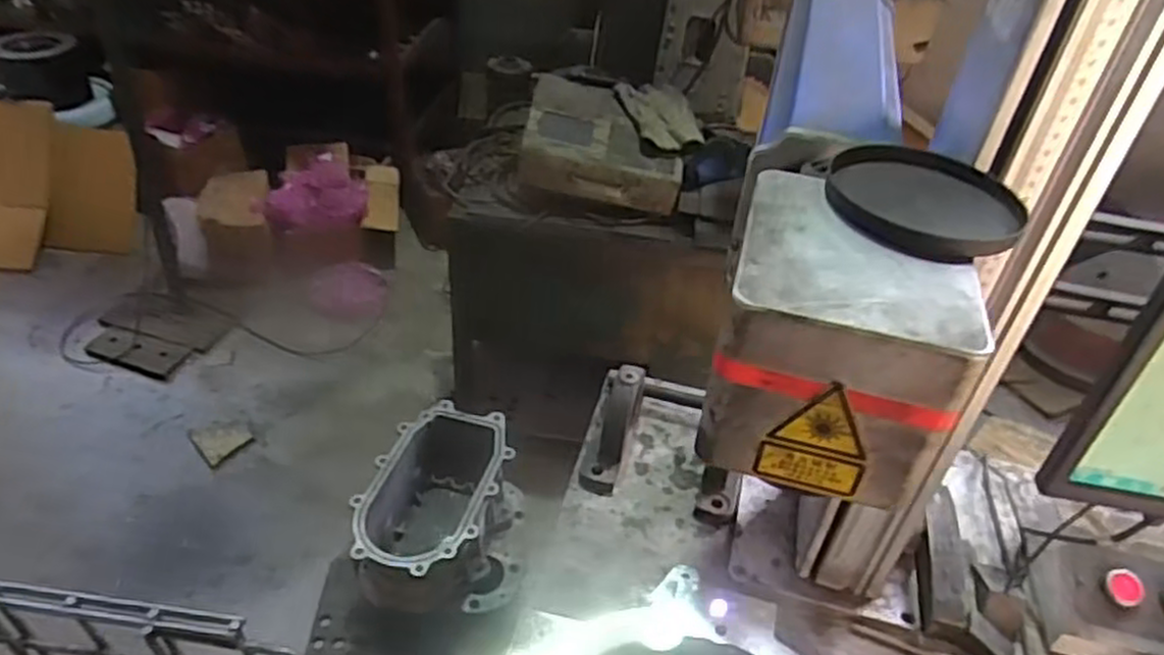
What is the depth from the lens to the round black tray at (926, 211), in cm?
36.3
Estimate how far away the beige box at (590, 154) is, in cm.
150.9
